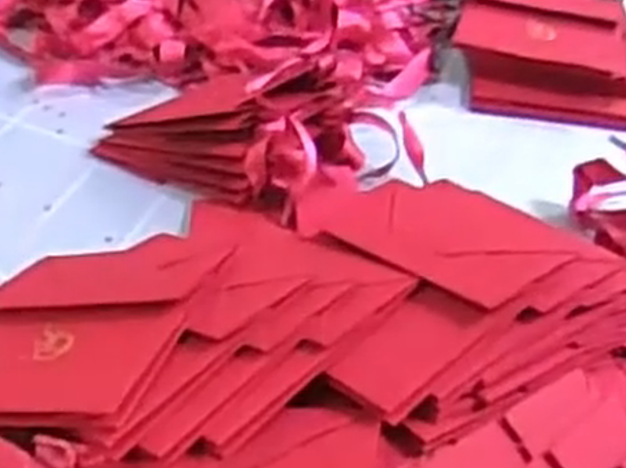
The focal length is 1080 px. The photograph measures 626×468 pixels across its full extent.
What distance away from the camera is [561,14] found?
3.143 feet

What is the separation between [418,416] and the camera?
20.36 inches

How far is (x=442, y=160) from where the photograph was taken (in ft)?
2.722

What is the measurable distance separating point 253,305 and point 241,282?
0.021 meters

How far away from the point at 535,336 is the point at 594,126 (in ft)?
1.403

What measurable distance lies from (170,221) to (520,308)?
0.284 m

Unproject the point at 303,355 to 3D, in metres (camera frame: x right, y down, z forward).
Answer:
(-0.005, 0.058, 0.526)

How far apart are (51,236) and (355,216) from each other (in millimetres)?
206

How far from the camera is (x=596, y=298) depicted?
1.871 ft

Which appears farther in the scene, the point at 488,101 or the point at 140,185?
the point at 488,101

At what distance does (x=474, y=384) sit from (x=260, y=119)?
28.2cm

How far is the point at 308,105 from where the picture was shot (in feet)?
2.639

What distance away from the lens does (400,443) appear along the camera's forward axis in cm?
51.2

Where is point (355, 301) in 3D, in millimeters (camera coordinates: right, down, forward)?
(22, 34, 547)

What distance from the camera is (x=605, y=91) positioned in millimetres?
910

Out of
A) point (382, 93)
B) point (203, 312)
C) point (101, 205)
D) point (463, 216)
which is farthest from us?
point (382, 93)

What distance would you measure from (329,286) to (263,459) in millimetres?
98

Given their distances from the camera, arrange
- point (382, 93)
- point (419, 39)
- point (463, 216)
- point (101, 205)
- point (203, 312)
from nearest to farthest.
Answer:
1. point (203, 312)
2. point (463, 216)
3. point (101, 205)
4. point (382, 93)
5. point (419, 39)

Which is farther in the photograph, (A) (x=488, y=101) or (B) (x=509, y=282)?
(A) (x=488, y=101)

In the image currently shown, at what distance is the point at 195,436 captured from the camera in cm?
49.8

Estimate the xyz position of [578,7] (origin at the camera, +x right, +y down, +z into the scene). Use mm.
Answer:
(240, -205, 963)

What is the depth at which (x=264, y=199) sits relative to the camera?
730mm
